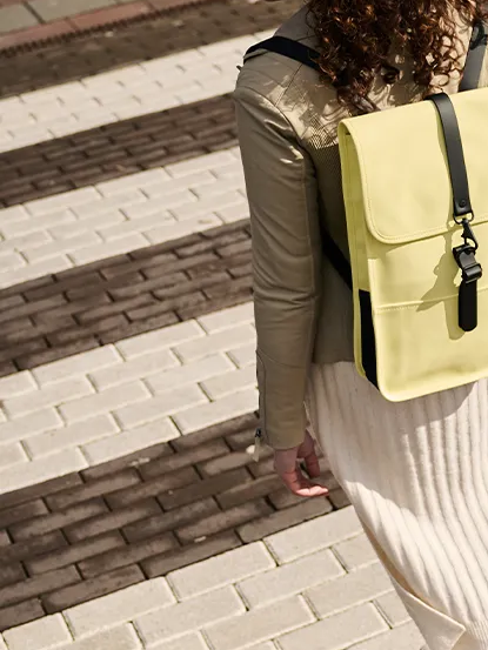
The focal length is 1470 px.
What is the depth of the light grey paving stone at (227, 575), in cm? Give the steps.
Opposite edges: (172, 589), (269, 553)
Physical size ~ 34.4 cm
Apparent size = sqrt((269 - 172)**2 + (589 - 553)**2) = 103 px
Depth = focal length * physical size / apparent size = 1470 * 34.4 / 103 = 491.0 cm
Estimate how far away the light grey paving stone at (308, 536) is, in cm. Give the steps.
Opposite edges: (270, 551), (357, 520)
Physical size ~ 31.0 cm
Apparent size = sqrt((357 - 270)**2 + (551 - 520)**2) = 92 px
Depth = focal length * physical size / apparent size = 1470 * 31.0 / 92 = 495.3 cm
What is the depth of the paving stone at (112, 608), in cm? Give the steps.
Opposite edges: (68, 626), (170, 589)
Physical size ~ 35.2 cm
Apparent size = sqrt((170 - 68)**2 + (626 - 589)**2) = 109 px
Depth = focal length * physical size / apparent size = 1470 * 35.2 / 109 = 474.7 cm
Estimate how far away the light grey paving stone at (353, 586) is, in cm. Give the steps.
Opposite edges: (312, 608), (386, 575)
Physical size ~ 25.8 cm
Apparent size = sqrt((386 - 312)**2 + (608 - 575)**2) = 81 px
Depth = focal length * physical size / apparent size = 1470 * 25.8 / 81 = 468.2 cm
